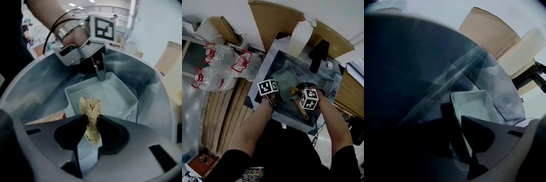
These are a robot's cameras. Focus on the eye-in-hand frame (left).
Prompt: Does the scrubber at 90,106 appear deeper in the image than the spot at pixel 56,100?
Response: no

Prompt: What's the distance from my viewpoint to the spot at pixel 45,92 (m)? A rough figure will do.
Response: The spot at pixel 45,92 sits about 0.16 metres away.

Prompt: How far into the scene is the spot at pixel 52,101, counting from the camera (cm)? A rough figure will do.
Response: 17 centimetres.

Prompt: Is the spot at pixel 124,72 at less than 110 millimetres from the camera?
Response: no

